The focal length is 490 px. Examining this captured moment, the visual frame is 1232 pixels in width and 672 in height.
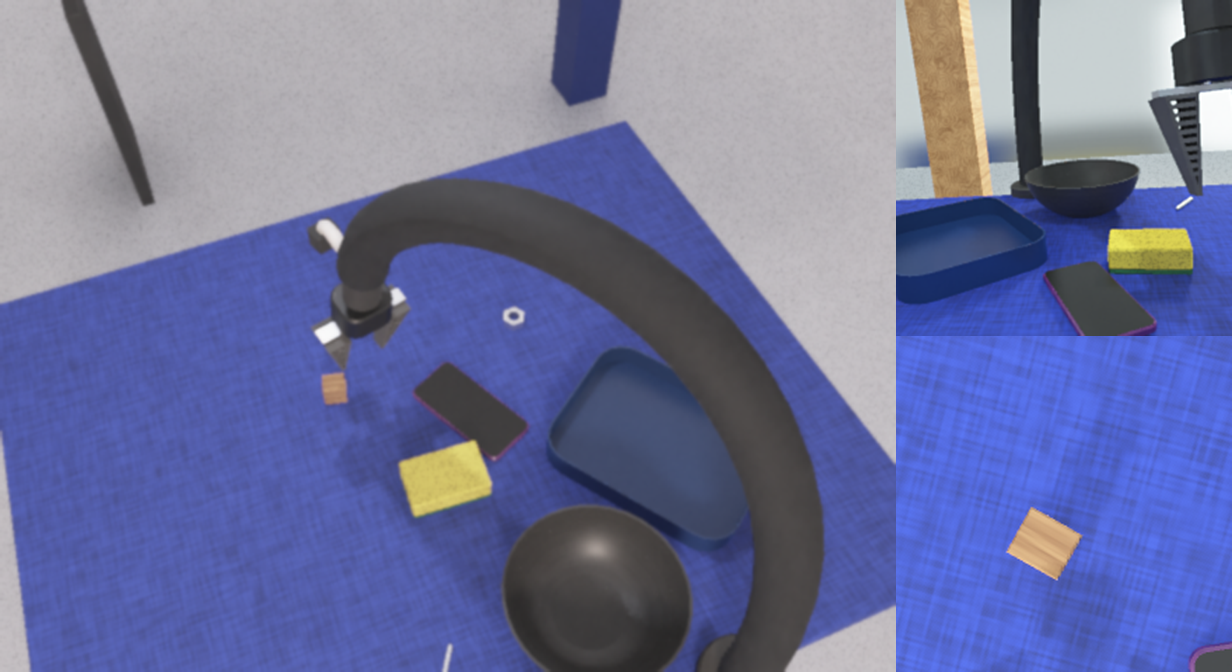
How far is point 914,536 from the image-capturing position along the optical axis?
10.69 inches

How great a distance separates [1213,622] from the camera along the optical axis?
257 millimetres

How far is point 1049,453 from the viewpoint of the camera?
27.0 centimetres

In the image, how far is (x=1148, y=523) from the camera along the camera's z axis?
26.4 cm

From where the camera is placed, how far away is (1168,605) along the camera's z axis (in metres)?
0.26

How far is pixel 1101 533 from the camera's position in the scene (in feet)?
0.87
